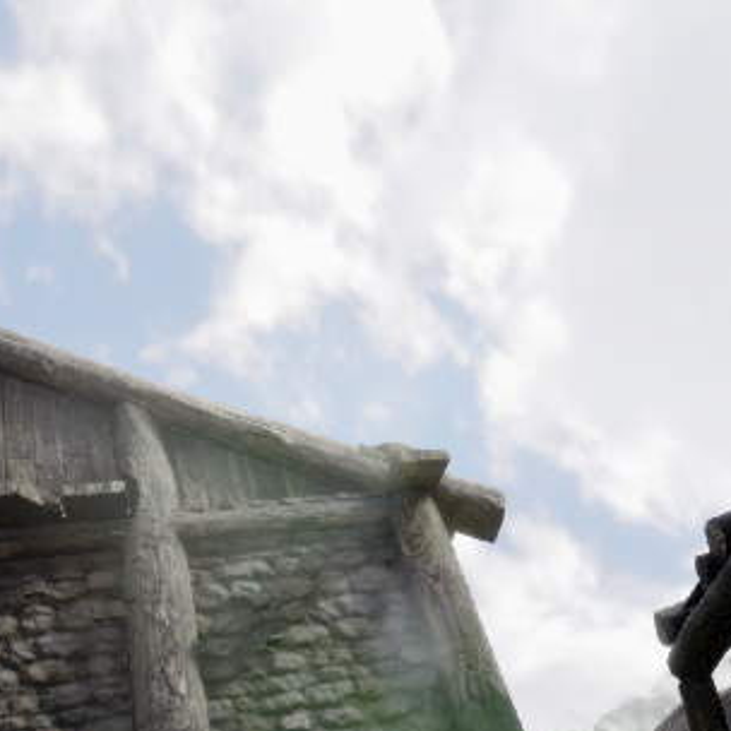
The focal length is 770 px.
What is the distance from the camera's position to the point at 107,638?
19.4 feet

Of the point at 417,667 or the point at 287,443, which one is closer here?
the point at 417,667

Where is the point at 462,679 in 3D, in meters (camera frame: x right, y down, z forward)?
(0.79, 2.55, 5.85)

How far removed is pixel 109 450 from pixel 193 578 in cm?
158

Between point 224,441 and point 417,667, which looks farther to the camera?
point 224,441

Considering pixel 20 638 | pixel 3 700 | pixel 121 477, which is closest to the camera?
pixel 3 700

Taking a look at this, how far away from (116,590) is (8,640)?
873 millimetres

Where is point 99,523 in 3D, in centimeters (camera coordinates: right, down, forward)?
(-227, 138, 653)

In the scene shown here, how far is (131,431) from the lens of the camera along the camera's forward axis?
7275mm

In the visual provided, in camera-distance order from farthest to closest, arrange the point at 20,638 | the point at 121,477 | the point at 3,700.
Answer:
the point at 121,477 → the point at 20,638 → the point at 3,700

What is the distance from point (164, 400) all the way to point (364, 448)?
1.97m

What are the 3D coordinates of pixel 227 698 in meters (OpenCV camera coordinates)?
(-1.08, 2.58, 5.63)

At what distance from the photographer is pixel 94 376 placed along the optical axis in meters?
7.65

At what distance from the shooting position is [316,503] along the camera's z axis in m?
7.06

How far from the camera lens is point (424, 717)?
5.74 meters

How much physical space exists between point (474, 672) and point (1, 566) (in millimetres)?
3978

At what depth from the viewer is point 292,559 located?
21.9 feet

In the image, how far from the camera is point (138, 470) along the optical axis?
695 cm

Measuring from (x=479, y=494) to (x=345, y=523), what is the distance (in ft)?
4.45

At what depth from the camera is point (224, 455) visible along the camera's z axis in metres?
7.43

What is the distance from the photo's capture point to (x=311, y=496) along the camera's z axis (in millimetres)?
7107

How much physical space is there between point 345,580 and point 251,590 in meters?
0.82

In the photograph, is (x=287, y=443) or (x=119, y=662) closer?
(x=119, y=662)
